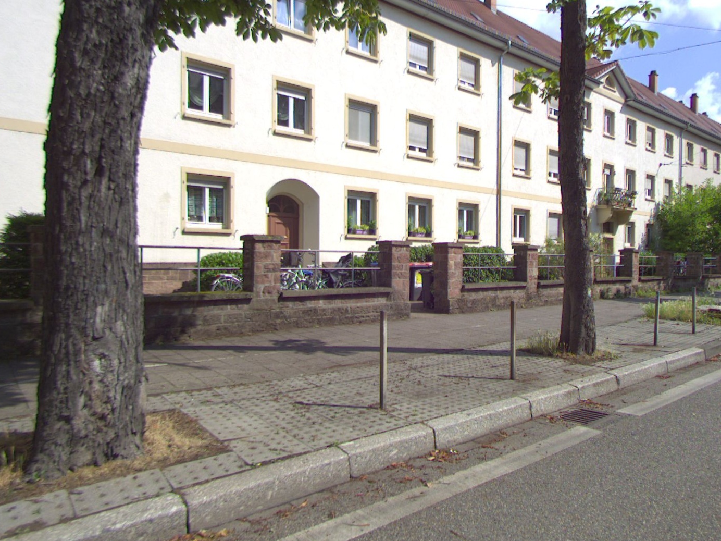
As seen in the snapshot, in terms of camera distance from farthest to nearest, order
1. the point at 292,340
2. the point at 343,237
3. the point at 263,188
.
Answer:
the point at 343,237
the point at 263,188
the point at 292,340

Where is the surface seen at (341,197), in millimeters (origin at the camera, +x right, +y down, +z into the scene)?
(-608, -2318, 17112)

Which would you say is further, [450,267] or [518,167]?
[518,167]

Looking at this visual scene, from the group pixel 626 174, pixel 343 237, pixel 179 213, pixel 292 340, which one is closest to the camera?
pixel 292 340

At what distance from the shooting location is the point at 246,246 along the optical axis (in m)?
9.09

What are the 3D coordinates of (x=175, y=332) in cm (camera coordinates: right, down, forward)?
(-279, 90, 806)

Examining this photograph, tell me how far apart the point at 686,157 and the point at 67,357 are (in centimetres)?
3858

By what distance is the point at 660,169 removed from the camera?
31586 millimetres

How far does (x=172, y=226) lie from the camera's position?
13989mm

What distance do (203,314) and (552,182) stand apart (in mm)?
20445

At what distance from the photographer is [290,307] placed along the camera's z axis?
9.27m

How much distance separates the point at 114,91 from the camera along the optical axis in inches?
134

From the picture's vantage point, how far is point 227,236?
1491cm

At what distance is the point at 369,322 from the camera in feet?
33.4

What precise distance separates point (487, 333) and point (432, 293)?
3.66 m

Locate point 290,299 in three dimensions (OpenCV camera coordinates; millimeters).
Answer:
(-1219, 493, 9300)

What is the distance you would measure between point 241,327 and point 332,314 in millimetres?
1781

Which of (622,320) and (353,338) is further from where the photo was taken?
(622,320)

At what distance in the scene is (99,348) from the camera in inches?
293

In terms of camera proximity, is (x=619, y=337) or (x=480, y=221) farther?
(x=480, y=221)

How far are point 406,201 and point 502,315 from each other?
8.30 meters

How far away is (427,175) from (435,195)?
82 centimetres

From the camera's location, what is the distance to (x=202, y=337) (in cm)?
832
